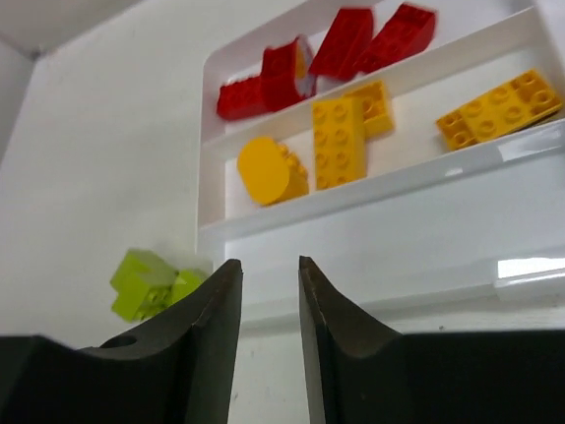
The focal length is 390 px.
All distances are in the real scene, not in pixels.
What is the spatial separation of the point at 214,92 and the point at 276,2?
0.419 ft

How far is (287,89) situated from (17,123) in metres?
0.599

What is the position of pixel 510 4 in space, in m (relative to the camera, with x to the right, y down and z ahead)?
(0.160, -0.145, 0.271)

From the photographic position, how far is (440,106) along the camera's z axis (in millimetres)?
275

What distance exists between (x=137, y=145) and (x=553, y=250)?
41.9 centimetres

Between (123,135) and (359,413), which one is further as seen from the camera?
(123,135)

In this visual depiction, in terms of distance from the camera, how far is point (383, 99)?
0.900 feet

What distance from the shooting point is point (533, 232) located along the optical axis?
220mm

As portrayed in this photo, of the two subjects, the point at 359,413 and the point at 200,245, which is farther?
the point at 200,245

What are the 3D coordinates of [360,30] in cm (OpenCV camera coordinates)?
(6.1, -14.2, 30.4)

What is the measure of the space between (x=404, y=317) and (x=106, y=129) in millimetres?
441

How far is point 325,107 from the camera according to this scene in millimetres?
266

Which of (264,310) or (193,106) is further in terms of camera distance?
(193,106)

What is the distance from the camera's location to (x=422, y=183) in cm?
25.8

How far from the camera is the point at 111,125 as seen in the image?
50.5cm

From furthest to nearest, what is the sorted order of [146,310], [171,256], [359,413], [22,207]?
1. [22,207]
2. [171,256]
3. [146,310]
4. [359,413]

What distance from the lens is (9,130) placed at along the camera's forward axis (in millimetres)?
688

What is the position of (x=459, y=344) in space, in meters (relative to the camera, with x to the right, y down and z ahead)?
(0.015, 0.011, 0.033)

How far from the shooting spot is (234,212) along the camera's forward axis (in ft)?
1.128

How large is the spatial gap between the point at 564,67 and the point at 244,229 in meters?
0.232

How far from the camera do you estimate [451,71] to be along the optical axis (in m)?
0.275

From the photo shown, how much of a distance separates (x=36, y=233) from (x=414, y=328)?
19.50 inches

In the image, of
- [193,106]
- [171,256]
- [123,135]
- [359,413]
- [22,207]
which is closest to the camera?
[359,413]
